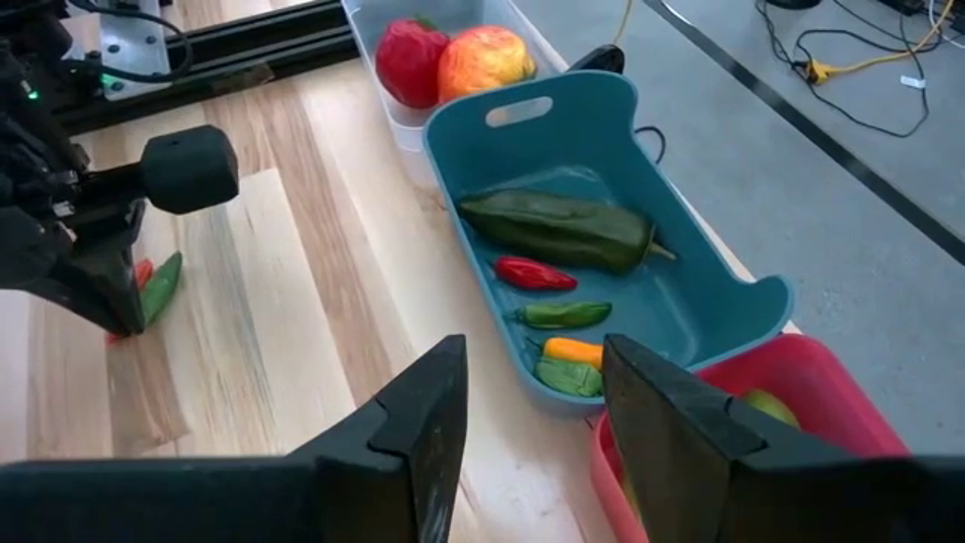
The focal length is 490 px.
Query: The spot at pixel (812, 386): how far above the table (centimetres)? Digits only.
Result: 5.0
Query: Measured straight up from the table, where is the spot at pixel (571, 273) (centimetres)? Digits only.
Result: 0.0
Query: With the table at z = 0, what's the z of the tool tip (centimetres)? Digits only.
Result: 18.2
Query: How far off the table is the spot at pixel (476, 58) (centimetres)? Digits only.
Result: 7.7
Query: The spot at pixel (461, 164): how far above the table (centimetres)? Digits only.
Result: 3.5
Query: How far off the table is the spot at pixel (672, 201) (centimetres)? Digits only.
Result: 4.8
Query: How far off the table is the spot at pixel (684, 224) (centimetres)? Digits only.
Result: 4.5
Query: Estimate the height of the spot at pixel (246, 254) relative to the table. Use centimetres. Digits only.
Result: 0.0
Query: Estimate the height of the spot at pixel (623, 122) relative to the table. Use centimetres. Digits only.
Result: 5.5
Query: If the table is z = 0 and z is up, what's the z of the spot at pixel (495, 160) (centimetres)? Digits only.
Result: 2.8
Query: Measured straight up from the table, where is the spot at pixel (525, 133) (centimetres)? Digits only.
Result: 4.3
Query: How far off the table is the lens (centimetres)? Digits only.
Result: 28.5
